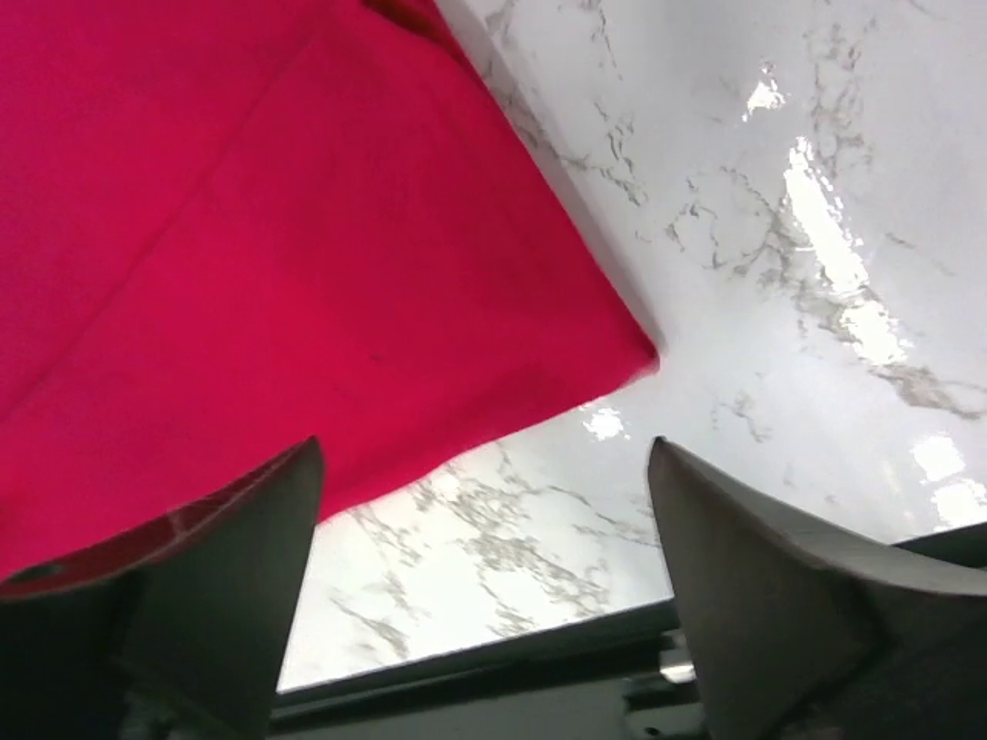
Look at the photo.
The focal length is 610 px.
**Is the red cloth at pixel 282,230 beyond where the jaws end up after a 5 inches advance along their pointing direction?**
no

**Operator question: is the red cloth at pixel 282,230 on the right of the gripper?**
no

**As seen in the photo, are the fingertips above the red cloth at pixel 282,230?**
no

